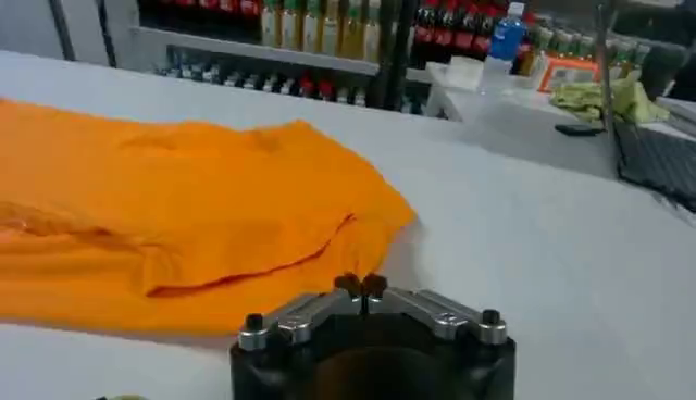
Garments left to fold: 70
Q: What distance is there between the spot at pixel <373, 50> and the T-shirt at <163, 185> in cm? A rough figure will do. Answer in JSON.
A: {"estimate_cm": 111}
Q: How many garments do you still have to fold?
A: I still have 70 garments to fold.
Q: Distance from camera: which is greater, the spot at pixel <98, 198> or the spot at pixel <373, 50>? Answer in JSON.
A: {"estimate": "spot at pixel <373, 50>"}
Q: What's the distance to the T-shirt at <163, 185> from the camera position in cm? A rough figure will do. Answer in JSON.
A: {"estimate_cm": 35}
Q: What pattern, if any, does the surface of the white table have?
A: None, it's plain
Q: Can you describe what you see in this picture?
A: An orange garment lies on a white table in front of my gripper, with shelves of bottled drinks and part of a laptop in the background.
